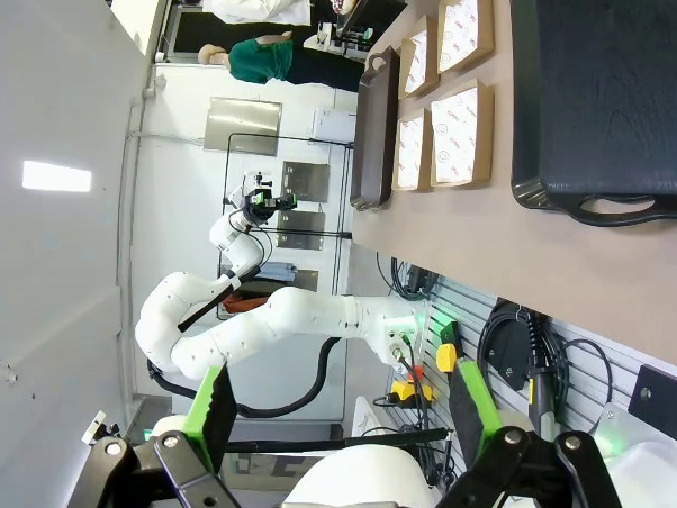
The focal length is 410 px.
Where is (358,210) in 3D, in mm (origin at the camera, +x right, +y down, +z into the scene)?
(56, -124, 1162)

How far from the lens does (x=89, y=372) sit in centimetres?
287.0

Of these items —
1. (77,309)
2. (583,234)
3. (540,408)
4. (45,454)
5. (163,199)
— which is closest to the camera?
(583,234)

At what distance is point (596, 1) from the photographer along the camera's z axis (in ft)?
0.939

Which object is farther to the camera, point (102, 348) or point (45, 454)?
point (102, 348)

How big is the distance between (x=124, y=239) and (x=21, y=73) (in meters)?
2.302

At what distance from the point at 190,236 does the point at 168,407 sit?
75.04 inches

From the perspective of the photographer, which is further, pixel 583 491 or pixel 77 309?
pixel 77 309

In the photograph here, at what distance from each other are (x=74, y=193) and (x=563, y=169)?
3161 mm

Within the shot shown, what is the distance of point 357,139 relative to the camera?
3.880 ft

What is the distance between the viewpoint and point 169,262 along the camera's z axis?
4.044 m

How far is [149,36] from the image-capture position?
135.69 inches

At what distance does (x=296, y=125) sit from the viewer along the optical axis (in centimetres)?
425.0

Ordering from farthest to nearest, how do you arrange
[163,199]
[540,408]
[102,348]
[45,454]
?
[163,199]
[102,348]
[45,454]
[540,408]

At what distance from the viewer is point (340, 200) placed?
441.0 centimetres

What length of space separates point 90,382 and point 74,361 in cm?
37.7

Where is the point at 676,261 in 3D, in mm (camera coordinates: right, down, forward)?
(252, 5, 231)

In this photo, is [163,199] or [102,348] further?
[163,199]

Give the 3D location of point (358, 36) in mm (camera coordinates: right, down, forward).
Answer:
(152, -1662, 2817)

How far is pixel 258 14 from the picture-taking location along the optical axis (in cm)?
207.2

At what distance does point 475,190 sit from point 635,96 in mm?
289

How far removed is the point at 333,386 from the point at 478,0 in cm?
433.7

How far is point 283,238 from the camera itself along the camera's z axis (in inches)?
170.26
